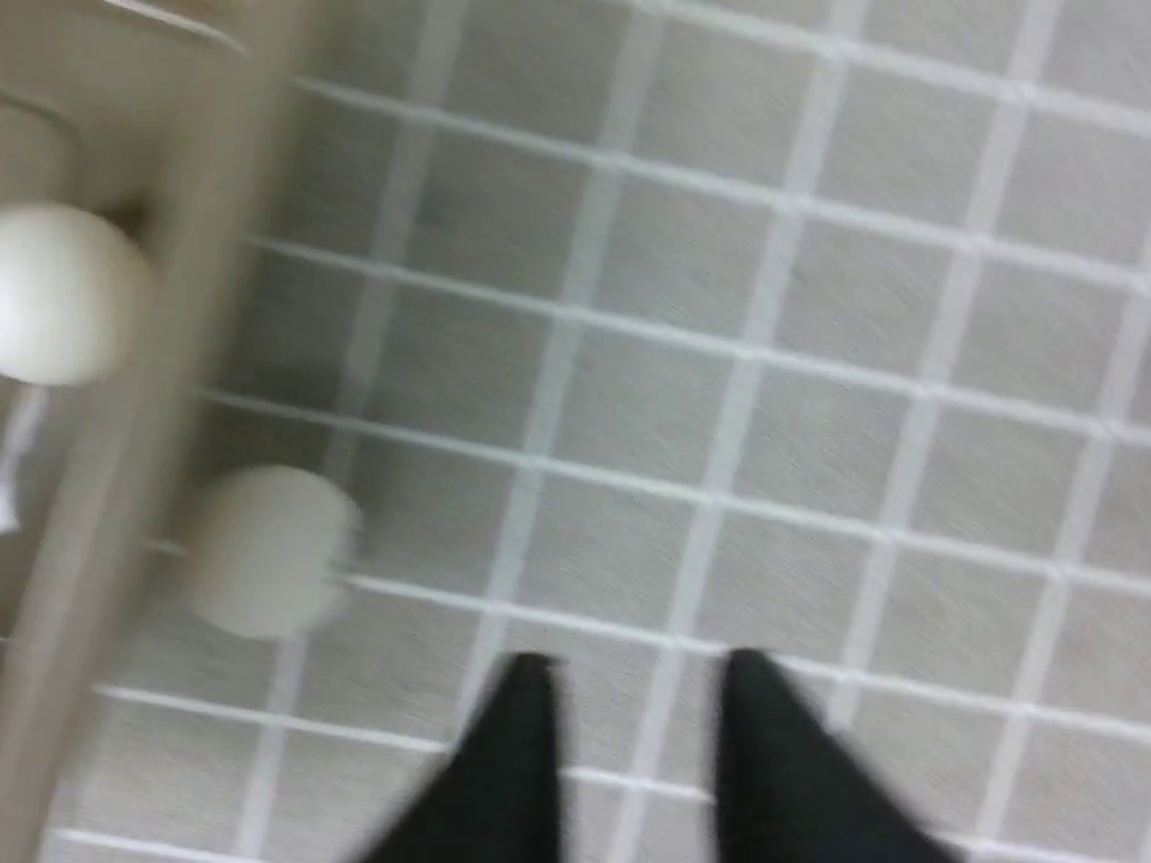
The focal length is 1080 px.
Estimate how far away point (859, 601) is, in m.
0.291
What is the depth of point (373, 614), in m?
0.281
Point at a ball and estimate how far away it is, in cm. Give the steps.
Location: (44, 271)
Endpoints: (13, 378), (69, 208)
Size in the image = √((69 − 13)² + (378 − 208)²) = 179 px
Physical size ≈ 3.8 cm
Depth = focal length × physical size / size in the image = 1080 × 3.8 / 179 = 22.9 cm
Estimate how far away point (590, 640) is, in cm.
28.7
